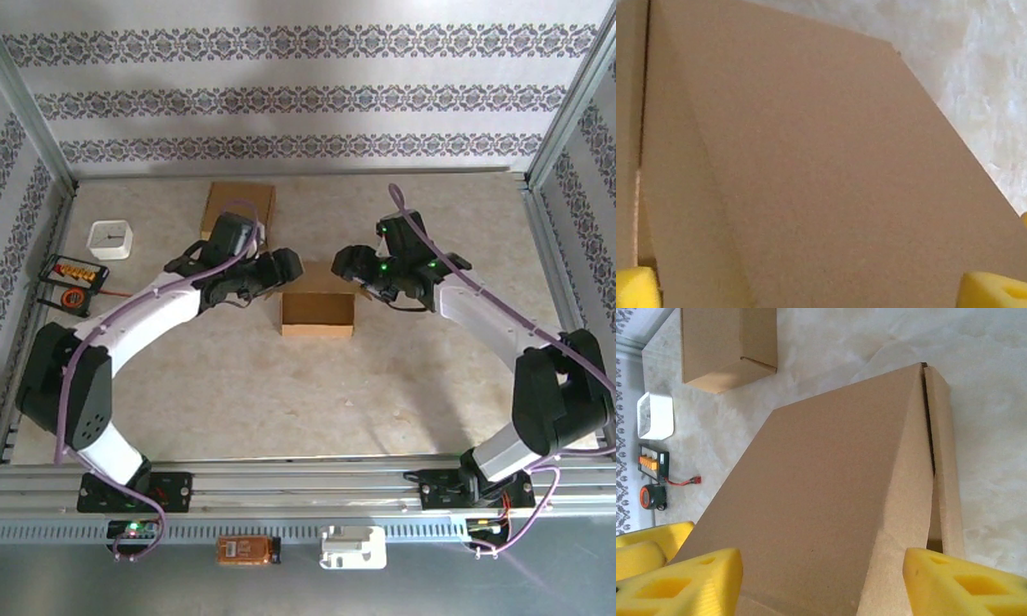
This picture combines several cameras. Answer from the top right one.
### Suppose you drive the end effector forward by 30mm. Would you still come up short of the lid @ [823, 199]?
yes

